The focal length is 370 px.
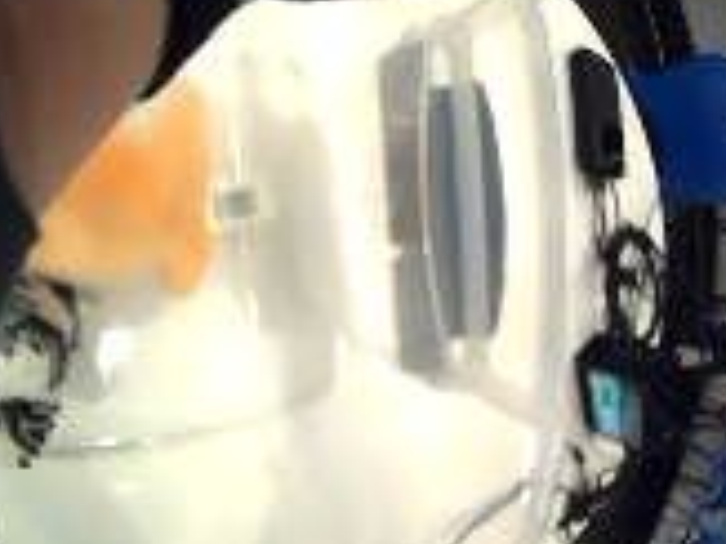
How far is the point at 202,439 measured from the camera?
22.2 cm

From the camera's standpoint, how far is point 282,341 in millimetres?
239

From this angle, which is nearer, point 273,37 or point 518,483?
point 273,37

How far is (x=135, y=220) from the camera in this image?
0.563 ft

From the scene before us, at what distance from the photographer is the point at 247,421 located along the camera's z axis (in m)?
0.23

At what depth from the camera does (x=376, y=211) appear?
0.793 feet

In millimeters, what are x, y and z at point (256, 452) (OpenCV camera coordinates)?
(-78, 130, 238)

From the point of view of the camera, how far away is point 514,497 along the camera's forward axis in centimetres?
35.0

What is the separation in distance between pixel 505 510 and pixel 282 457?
28.6cm

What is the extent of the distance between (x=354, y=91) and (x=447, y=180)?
91mm

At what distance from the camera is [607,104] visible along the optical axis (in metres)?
0.30

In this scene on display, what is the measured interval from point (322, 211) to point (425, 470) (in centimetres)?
23.9

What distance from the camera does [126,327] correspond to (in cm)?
20.0

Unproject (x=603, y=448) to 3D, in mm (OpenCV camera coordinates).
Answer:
(344, 261, 414)

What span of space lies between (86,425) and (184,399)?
0.258 ft

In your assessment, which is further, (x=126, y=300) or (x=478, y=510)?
(x=478, y=510)

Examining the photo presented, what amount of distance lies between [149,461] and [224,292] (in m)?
0.14

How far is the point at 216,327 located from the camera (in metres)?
0.22

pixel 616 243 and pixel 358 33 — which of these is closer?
pixel 358 33

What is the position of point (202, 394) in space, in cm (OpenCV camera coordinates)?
(-10.7, 8.2, 22.1)

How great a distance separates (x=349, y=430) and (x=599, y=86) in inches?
16.08
